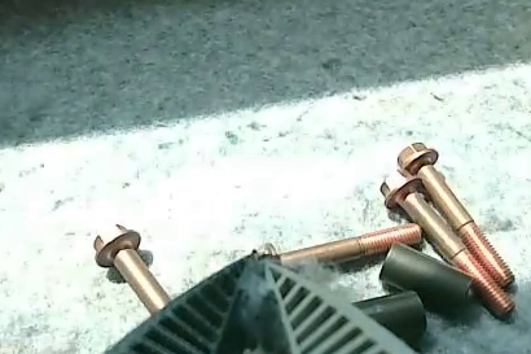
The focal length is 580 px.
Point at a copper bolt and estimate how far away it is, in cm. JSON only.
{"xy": [417, 158], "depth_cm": 26.5}
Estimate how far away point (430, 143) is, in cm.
29.2
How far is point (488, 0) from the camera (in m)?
0.364
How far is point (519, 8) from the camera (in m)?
0.359
